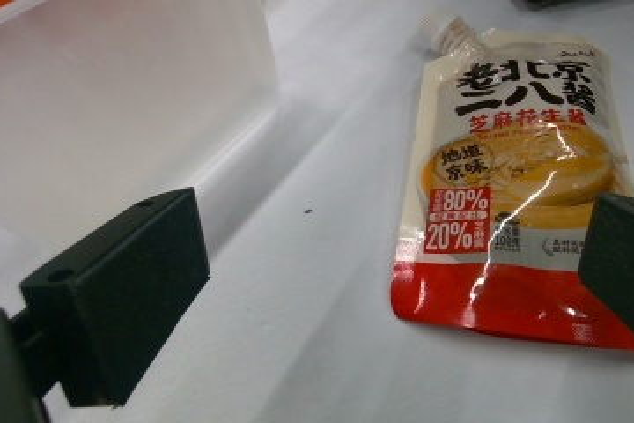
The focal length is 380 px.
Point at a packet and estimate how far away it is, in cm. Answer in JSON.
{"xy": [518, 157], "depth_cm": 15.1}
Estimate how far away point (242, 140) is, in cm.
19.5
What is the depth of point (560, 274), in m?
0.125
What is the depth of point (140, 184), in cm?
15.4
